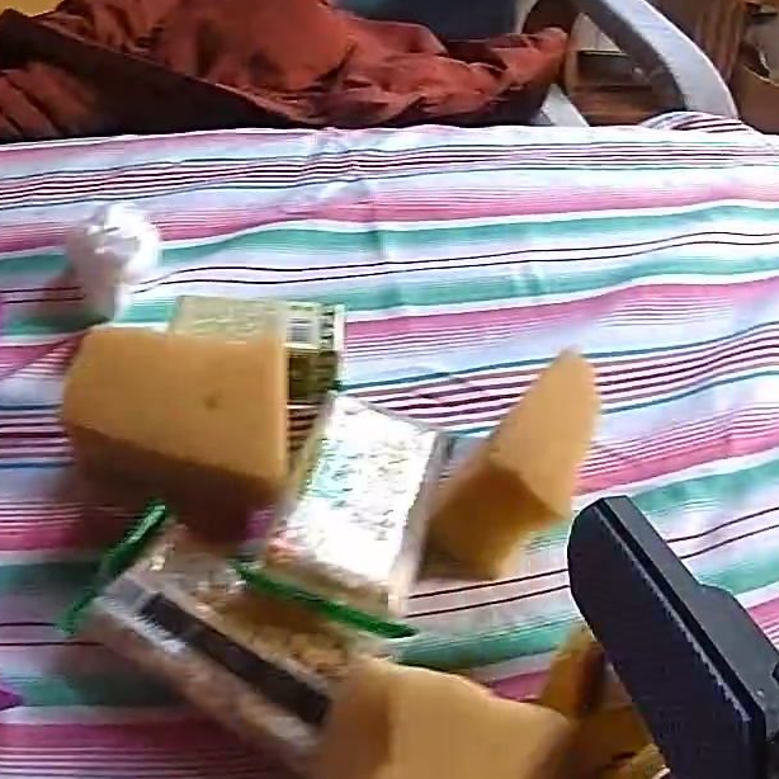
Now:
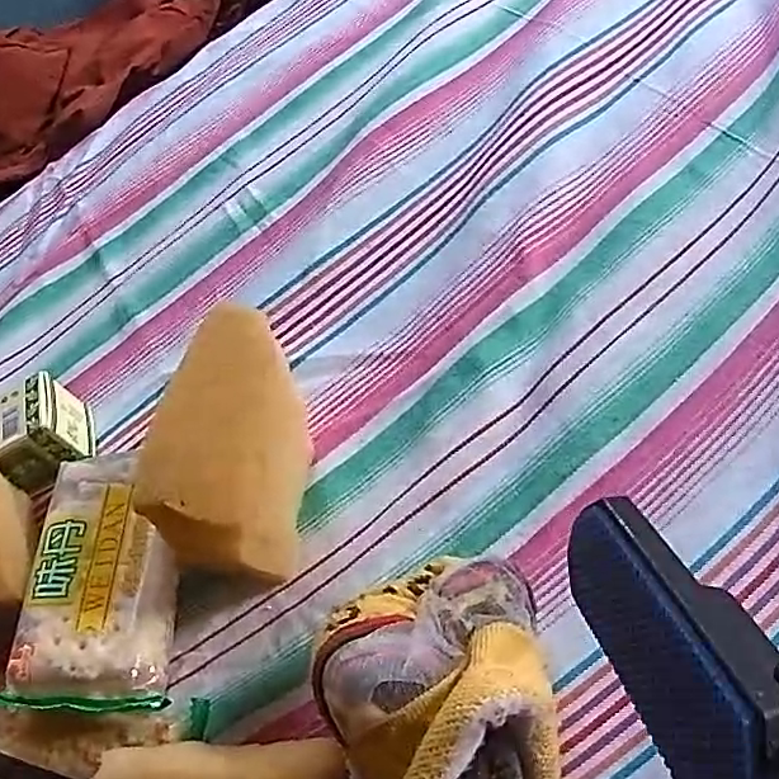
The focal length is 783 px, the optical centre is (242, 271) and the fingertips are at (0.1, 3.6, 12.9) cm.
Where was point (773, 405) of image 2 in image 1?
out of view
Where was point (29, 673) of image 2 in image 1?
[288, 557]
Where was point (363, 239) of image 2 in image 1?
[619, 359]
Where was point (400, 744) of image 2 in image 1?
[632, 726]
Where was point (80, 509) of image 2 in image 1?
[353, 439]
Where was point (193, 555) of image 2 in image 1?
[453, 524]
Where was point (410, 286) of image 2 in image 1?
[647, 413]
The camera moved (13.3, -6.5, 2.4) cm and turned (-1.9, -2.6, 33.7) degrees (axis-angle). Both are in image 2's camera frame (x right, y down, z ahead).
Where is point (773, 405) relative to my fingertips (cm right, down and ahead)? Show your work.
Match in image 1: out of view, so can't triangulate
Depth ~ 18.1 cm
Right of the camera ~ 15.0 cm
Down from the camera ~ 3.8 cm
From the fingertips = (right, down, depth) - fingertips = (15.0, 3.8, 18.1) - (0.1, 3.6, 12.9) = (14.9, 0.2, 5.2) cm
Would closing now pinch that exact spot? no
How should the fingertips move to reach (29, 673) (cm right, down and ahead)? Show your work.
Match in image 1: (288, 557)
Lens distortion: too large to triangulate
Depth ~ 20.8 cm
Right of the camera ~ -6.4 cm
Down from the camera ~ 12.1 cm
From the fingertips = (right, down, depth) - fingertips = (-6.4, 12.1, 20.8) - (0.1, 3.6, 12.9) = (-6.5, 8.5, 7.9) cm
Would closing now pinch that exact spot? no
